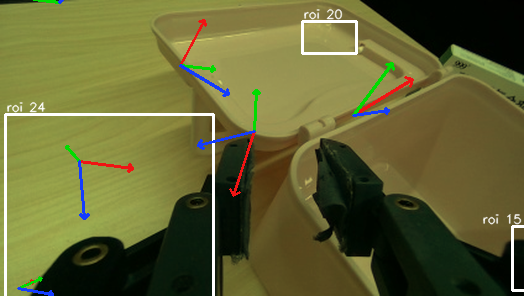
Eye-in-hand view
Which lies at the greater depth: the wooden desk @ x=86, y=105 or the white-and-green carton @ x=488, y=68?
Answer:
The white-and-green carton
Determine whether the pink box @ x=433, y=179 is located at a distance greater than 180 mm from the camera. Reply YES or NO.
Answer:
YES
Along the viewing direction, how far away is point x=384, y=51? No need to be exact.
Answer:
Approximately 269 mm
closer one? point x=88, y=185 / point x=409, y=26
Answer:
Point x=88, y=185
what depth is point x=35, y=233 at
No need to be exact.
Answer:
Approximately 193 mm
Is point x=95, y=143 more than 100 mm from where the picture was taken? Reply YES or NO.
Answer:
YES
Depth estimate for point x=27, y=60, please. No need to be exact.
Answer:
Approximately 286 mm
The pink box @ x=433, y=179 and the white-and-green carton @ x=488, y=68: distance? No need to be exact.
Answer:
Approximately 175 mm
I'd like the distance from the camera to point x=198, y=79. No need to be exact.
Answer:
Approximately 164 mm
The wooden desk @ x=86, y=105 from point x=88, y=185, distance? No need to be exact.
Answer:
Approximately 93 mm
